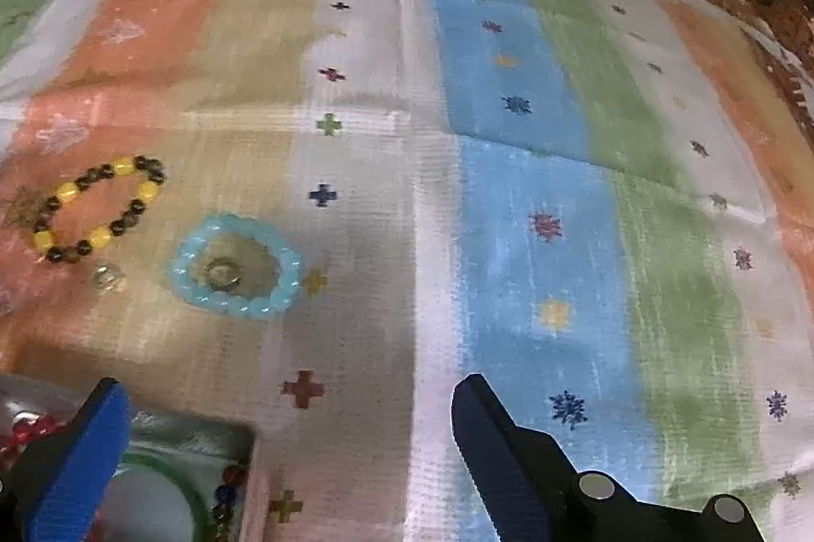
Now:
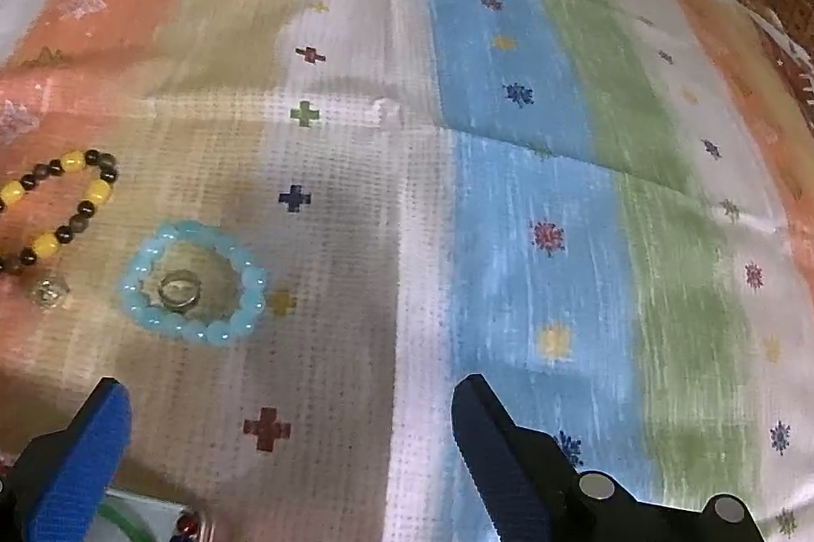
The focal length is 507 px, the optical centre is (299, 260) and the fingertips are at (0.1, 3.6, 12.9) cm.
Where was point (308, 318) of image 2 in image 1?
[338, 293]
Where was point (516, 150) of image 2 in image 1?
[516, 152]
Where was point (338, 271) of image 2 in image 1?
[363, 254]
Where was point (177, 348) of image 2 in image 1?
[223, 321]
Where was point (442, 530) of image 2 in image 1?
[463, 476]
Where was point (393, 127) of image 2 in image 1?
[406, 134]
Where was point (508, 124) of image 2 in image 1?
[509, 131]
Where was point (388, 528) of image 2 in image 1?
[413, 472]
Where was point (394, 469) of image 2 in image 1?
[417, 420]
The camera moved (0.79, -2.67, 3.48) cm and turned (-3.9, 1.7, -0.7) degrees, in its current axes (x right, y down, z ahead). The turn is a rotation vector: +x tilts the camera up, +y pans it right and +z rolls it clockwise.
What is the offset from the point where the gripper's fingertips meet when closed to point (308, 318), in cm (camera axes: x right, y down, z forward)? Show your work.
In image 1: (338, 293)
Lens distortion: small
Without the rotation = (338, 293) rotated by (3.9, -1.7, 0.7) degrees = (323, 259)
Disparity in y = 259 − 318 = -59 px
Pixels from centre = 259 − 260 = -1 px
Depth = (focal length × move down − pixels from centre × move ahead) / disparity = (507 × (-2.67) − (-1) × 3.48) / (-59) = (-1353.69 − (-3.48)) / (-59) = -1350.21 / (-59) = 22.9 cm
Right of the camera = (x − centre x) × depth / focal length = (308 − 299) × 22.9 / 507 = 0.4 cm
Down from the camera = (y − centre y) × depth / focal length = (318 − 260) × 22.9 / 507 = 2.6 cm
From the fingertips = (right, down, depth) − fingertips = (0.4, 2.6, 22.9) − (0.1, 3.6, 12.9) = (0.3, -1.0, 10.0) cm
Between the fingers? no
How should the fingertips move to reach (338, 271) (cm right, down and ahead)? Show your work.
In image 1: (363, 254)
Lens distortion: small
Without the rotation = (363, 254) rotated by (3.9, -1.7, 0.7) degrees = (348, 220)
Disparity in y = 220 − 271 = -51 px
Pixels from centre = 220 − 260 = -40 px
Depth = (focal length × move down − pixels from centre × move ahead) / disparity = (507 × (-2.67) − (-40) × 3.48) / (-51) = (-1353.69 − (-139.2)) / (-51) = -1214.49 / (-51) = 23.8 cm
Right of the camera = (x − centre x) × depth / focal length = (338 − 299) × 23.8 / 507 = 1.8 cm
Down from the camera = (y − centre y) × depth / focal length = (271 − 260) × 23.8 / 507 = 0.5 cm
From the fingertips = (right, down, depth) − fingertips = (1.8, 0.5, 23.8) − (0.1, 3.6, 12.9) = (1.7, -3.1, 10.9) cm
Between the fingers? no
